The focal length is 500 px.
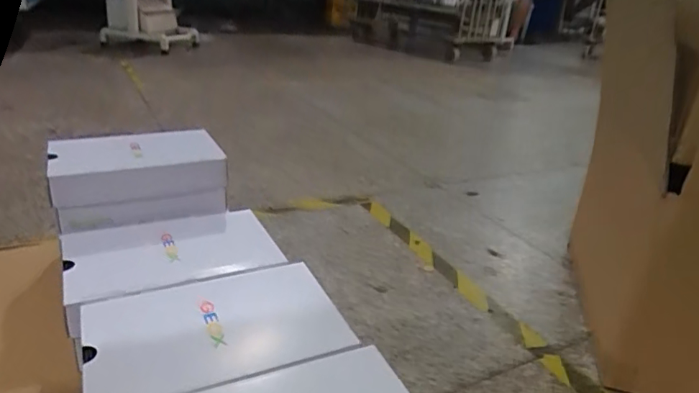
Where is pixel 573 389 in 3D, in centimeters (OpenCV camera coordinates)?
(31.9, 27.4, 71.1)

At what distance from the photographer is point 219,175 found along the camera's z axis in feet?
2.76

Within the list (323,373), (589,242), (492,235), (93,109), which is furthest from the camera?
(93,109)

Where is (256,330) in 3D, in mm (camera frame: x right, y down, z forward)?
(-111, 159, 593)

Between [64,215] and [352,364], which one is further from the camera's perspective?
[64,215]

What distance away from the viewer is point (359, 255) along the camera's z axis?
0.99 m

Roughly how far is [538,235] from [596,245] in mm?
193

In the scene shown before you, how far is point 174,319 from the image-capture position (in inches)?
23.99

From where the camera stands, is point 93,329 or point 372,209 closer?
point 93,329

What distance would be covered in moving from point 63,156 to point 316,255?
1.581 ft

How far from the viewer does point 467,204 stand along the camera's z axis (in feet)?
4.35

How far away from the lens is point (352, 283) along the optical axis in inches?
35.63

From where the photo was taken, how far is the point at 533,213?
47.01 inches

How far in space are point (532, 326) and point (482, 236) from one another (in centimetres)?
30.7

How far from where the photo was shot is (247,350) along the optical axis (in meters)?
0.56

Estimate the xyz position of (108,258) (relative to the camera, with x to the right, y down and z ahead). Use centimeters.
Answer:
(-34.6, 9.0, 71.8)

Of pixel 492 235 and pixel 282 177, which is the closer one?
pixel 492 235

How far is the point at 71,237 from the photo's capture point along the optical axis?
755 millimetres

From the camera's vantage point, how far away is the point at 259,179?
1387mm

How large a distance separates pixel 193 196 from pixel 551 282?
691 millimetres

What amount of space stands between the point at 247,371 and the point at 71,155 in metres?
0.52

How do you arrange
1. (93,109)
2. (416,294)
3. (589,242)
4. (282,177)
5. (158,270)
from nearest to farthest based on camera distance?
(158,270), (416,294), (589,242), (282,177), (93,109)

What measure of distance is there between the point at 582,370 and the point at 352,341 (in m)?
0.40
